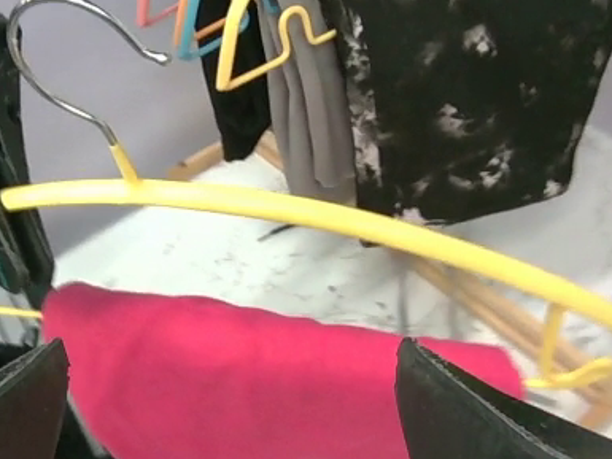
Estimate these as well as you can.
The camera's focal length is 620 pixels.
Say someone nudges the metal hook straight away from the middle of the picture. Would it slide right or left? left
Is the gripper's right side, from the camera's view, the side facing the metal hook? no
